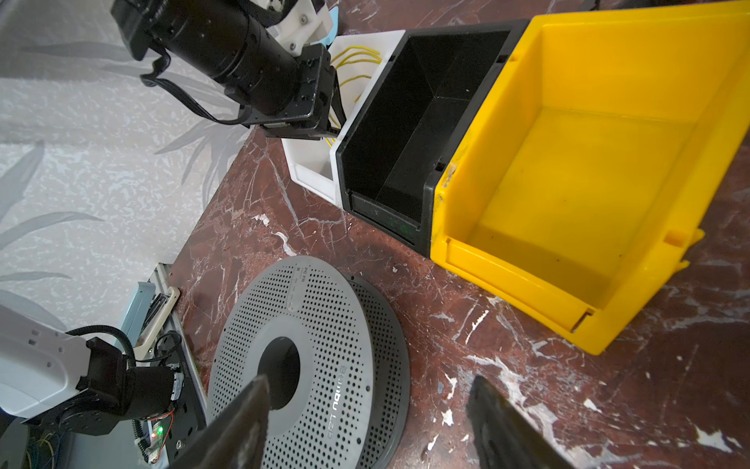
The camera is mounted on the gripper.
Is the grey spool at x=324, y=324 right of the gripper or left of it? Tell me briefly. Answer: Left, no doubt.
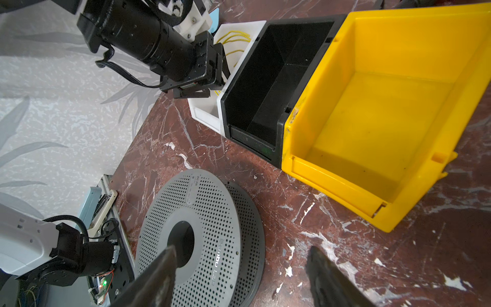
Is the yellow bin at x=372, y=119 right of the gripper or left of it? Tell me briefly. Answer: Right, no doubt.
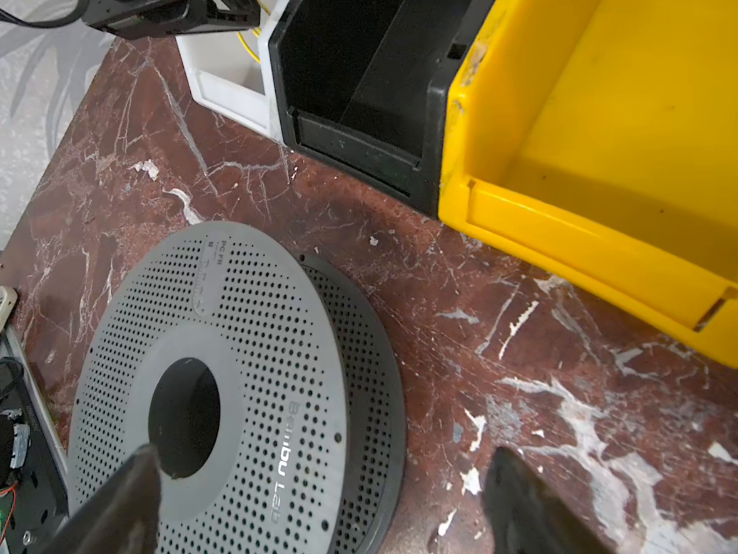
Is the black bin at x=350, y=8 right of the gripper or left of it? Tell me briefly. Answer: Right, no doubt.
